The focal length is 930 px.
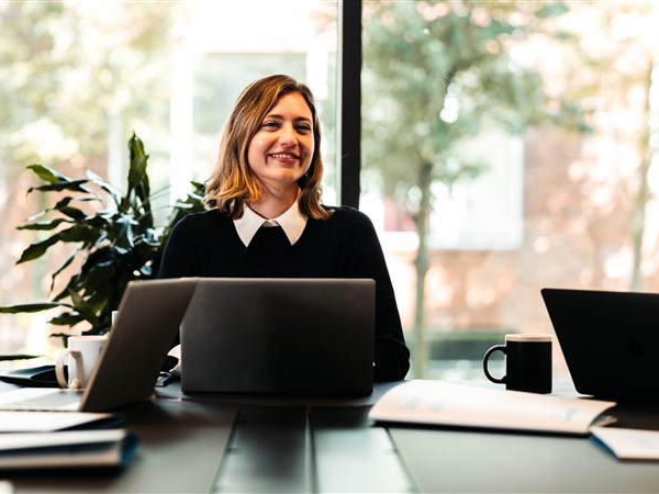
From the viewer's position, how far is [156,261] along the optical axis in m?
2.81

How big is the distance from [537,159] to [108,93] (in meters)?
1.82

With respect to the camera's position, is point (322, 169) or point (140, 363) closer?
point (140, 363)

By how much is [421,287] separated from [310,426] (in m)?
2.39

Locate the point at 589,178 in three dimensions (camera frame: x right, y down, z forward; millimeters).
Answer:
(1132, -300, 4137)

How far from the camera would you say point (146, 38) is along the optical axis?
351 cm

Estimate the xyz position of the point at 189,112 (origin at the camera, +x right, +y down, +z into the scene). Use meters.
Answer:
(-0.53, -0.51, 3.50)

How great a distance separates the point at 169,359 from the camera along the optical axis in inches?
79.9

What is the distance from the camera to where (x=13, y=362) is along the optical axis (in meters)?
3.58

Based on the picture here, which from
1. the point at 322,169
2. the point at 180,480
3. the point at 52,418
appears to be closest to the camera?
the point at 180,480

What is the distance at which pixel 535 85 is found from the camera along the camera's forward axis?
12.8 feet

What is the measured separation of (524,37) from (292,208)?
179 centimetres

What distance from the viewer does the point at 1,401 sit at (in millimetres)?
1549

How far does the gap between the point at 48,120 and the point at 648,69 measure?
2471 millimetres

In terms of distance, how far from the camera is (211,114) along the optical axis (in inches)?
137

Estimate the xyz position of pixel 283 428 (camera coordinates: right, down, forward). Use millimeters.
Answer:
(-71, 282, 1442)

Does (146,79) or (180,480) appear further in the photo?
(146,79)

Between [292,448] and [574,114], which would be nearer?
[292,448]

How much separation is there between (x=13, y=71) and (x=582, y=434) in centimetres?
290

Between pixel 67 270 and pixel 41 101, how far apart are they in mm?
680

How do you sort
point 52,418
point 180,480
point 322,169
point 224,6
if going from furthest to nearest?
point 224,6
point 322,169
point 52,418
point 180,480

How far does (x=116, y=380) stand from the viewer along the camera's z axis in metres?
1.52

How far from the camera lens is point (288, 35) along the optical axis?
349 centimetres
